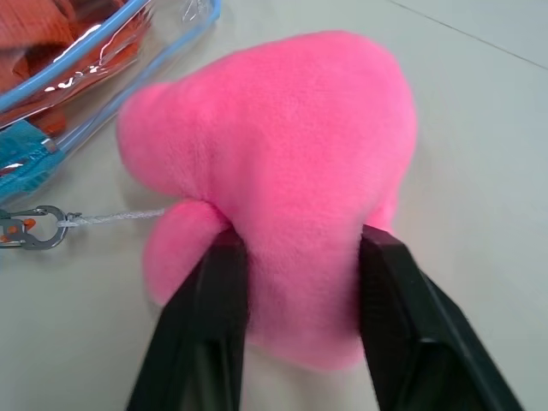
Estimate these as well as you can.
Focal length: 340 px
From where the camera is, is pixel (x=289, y=116) the more distant one compared to the small clip seen at (x=25, y=229)?
no
In this picture, how far from the camera is pixel (x=167, y=269)?
90 millimetres
does pixel (x=241, y=175) exceed 50 millimetres in distance from the camera
yes
Length of the straight line joining pixel (x=317, y=310) and pixel (x=216, y=65)?
72 millimetres
Tell me the distance from the camera to pixel (x=269, y=222).
77 millimetres
Checking: how far is the small clip seen at (x=25, y=229) from pixel (x=357, y=217)?
130 millimetres
Estimate the distance between the camera and pixel (x=216, y=65).
96 millimetres
